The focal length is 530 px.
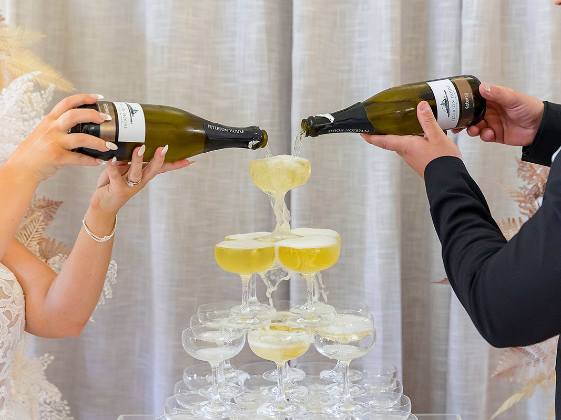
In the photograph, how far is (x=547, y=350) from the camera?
140 centimetres

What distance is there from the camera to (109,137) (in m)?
0.85

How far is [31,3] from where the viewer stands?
1.43 metres

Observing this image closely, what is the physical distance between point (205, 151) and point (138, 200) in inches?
20.8

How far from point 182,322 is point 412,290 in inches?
26.2

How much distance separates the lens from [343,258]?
1.46m

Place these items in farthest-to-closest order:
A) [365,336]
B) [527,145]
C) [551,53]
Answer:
[551,53]
[527,145]
[365,336]

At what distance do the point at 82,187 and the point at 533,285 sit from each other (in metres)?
1.28

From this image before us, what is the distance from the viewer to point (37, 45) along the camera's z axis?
1444 mm

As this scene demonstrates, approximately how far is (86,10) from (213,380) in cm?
111

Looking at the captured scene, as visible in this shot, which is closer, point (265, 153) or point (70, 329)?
point (70, 329)

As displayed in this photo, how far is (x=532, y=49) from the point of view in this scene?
1.38 meters

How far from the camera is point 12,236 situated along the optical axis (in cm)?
90

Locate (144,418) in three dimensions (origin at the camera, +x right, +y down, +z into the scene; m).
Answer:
(-0.31, 0.48, 1.20)

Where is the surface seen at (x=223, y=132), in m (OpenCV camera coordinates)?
(-0.11, -0.15, 1.01)

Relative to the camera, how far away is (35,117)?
1430mm

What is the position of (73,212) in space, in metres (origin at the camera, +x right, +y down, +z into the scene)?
(-0.60, 0.01, 1.54)

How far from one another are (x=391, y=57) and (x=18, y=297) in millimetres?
1057

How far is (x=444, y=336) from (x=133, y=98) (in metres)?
1.11

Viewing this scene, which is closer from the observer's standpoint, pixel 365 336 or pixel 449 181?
pixel 449 181

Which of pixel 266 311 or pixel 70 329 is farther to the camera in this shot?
pixel 70 329

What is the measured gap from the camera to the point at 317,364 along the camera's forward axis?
104 centimetres

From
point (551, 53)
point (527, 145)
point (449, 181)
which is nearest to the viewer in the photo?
point (449, 181)
